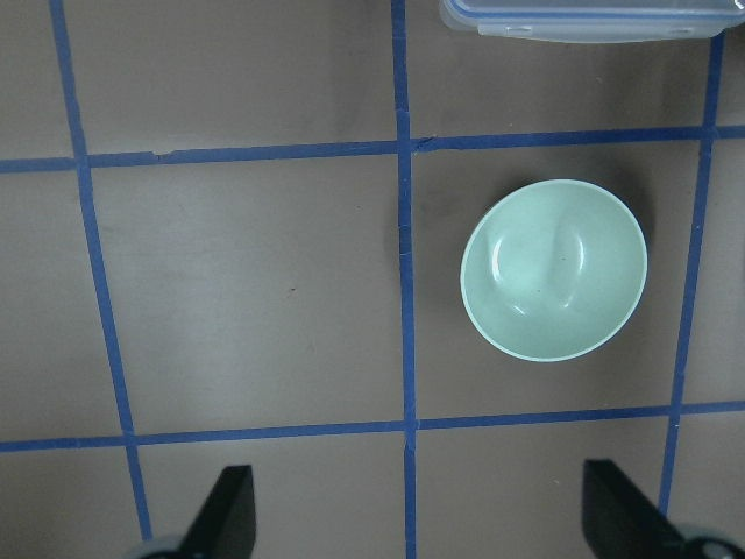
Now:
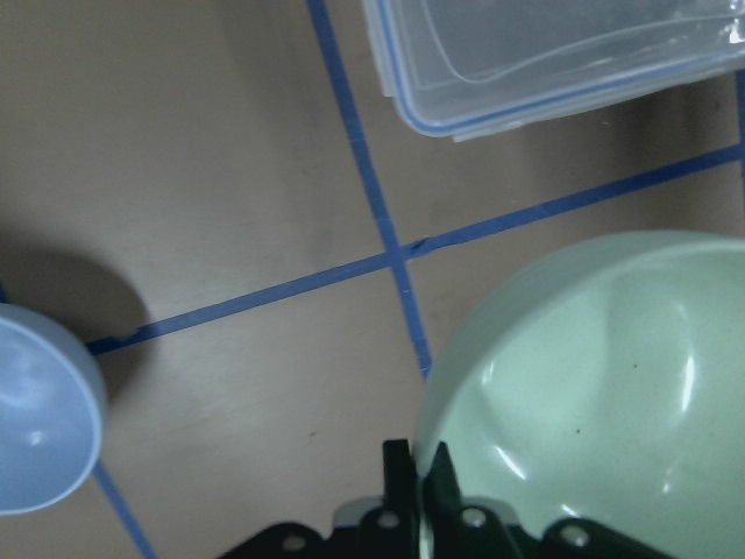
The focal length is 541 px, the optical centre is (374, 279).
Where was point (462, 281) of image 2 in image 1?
[453, 183]
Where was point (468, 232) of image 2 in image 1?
[468, 141]
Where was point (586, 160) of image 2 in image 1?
[576, 105]
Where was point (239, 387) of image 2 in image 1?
[243, 227]
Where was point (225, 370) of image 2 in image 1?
[236, 209]
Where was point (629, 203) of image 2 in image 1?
[603, 152]
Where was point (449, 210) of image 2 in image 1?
[457, 118]
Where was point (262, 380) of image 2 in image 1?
[265, 226]
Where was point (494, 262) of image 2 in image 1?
[483, 173]
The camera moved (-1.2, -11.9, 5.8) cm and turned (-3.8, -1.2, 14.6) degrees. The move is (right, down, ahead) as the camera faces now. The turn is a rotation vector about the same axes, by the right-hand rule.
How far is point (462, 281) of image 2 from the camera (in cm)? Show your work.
Same point in image 1: (453, 183)
Lens distortion: small
Corrected for the turn = (453, 183) rotated by (3.8, 1.2, -14.6) degrees = (434, 127)
Shift in y = 127 - 281 = -154 px
Pixels from centre = 127 - 279 = -152 px
Depth = (focal length · move down - pixels from centre · move ahead) / shift = (541 · (-11.9) - (-152) · 5.8) / (-154) = (-6437.9 - (-881.6)) / (-154) = -5556.3 / (-154) = 36.1 cm
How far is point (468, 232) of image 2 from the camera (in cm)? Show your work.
Same point in image 1: (468, 141)
Lens distortion: small
Corrected for the turn = (468, 141) rotated by (3.8, 1.2, -14.6) degrees = (438, 81)
Shift in y = 81 - 232 = -151 px
Pixels from centre = 81 - 279 = -198 px
Depth = (focal length · move down - pixels from centre · move ahead) / shift = (541 · (-11.9) - (-198) · 5.8) / (-151) = (-6437.9 - (-1148.4)) / (-151) = -5289.5 / (-151) = 35.0 cm
